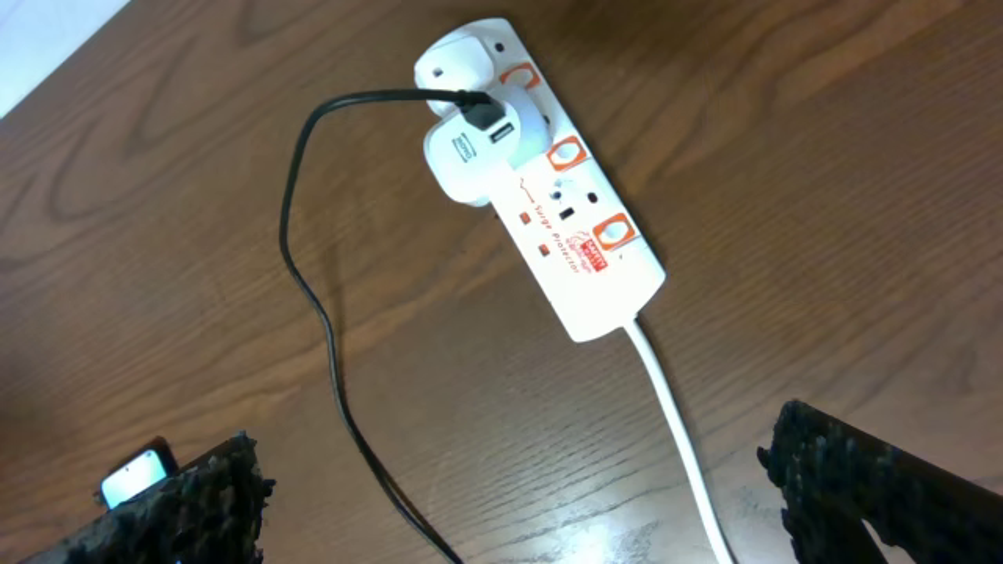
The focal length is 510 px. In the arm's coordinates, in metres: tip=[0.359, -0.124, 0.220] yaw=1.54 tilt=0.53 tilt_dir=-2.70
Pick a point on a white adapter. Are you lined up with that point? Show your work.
White adapter: at (521, 165)
Spot straight below the gripper: (594, 351)
Offset right in the image ≈ -0.035 m
Offset up in the image ≈ 0.105 m
Image right, in the arm's axes = (cos(yaw), sin(yaw)) = (cos(1.54), sin(1.54)) = (0.031, 1.000)
Image up, in the arm's axes = (-sin(yaw), cos(yaw)) = (-1.000, 0.031)
Move = offset right × image right + offset up × image up = -0.035 × (0.031, 1.000) + 0.105 × (-1.000, 0.031) = (-0.106, -0.032) m
New position = tip + move = (0.359, -0.124) + (-0.106, -0.032) = (0.253, -0.156) m
Distance to move = √((-0.106)² + (-0.032)²) = 0.111 m
Lined up (within 0.02 m)? 0.111 ≥ 0.02, so no
